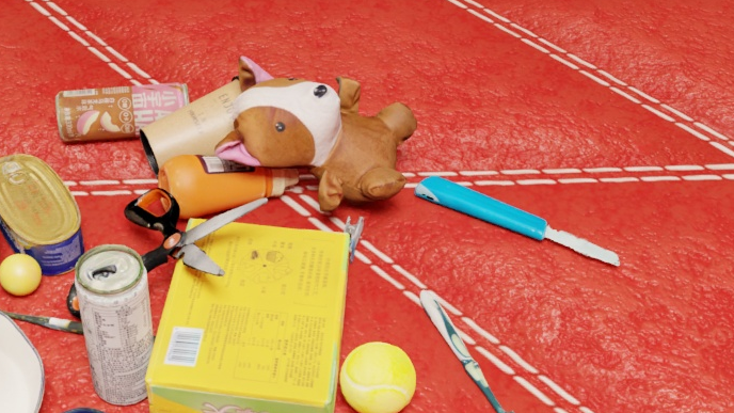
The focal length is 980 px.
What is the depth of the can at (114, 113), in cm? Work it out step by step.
Edge pixels: (55, 111), (187, 103)
Physical size ≈ 14.9 cm
Apparent size = √((187 − 55)² + (111 − 103)²) = 132 px
Distance from the camera = focal length × physical size ÷ apparent size = 980 × 14.9 ÷ 132 = 110.6 cm
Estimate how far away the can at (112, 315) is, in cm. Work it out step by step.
Edge pixels: (103, 245), (124, 406)
Physical size ≈ 13.8 cm
Apparent size = √((124 − 103)² + (406 − 245)²) = 162 px
Distance from the camera = focal length × physical size ÷ apparent size = 980 × 13.8 ÷ 162 = 83.5 cm
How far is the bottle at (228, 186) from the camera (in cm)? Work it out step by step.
Edge pixels: (157, 184), (295, 184)
Physical size ≈ 14.5 cm
Apparent size = 295 − 157 = 138 px
Distance from the camera = focal length × physical size ÷ apparent size = 980 × 14.5 ÷ 138 = 103.0 cm
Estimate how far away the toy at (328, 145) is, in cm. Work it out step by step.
Edge pixels: (224, 138), (404, 184)
Physical size ≈ 18.8 cm
Apparent size = √((404 − 224)² + (184 − 138)²) = 186 px
Distance from the camera = focal length × physical size ÷ apparent size = 980 × 18.8 ÷ 186 = 99.1 cm
